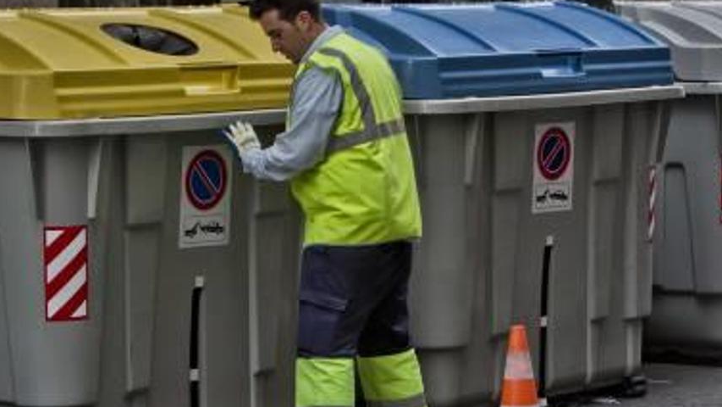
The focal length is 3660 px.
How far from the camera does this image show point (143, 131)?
1170 centimetres

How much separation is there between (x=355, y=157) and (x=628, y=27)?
4.01 m

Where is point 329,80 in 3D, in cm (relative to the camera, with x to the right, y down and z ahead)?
(-10, -39, 1167)

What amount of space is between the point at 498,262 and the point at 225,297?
1.96 meters

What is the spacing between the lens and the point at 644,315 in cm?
1576

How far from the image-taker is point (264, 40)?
1322 centimetres

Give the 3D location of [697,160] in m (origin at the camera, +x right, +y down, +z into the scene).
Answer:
(1.55, -0.20, 16.89)

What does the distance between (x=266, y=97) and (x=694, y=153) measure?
15.2 feet

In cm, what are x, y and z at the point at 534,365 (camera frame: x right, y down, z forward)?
(70, 65, 1485)

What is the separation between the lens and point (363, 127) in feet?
38.6

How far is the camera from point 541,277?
14.8 meters

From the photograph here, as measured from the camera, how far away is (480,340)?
562 inches

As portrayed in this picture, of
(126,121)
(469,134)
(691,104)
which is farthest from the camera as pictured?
(691,104)

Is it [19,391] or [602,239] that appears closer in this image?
[19,391]

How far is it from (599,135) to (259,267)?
2597 mm

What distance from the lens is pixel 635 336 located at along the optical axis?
15717mm

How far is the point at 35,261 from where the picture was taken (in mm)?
11517

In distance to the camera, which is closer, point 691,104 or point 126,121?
point 126,121

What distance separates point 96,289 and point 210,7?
2.86m

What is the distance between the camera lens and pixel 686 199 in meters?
17.0

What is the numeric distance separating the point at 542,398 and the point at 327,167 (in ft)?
11.3

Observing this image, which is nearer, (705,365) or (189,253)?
(189,253)

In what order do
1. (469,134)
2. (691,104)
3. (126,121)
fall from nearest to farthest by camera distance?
(126,121)
(469,134)
(691,104)
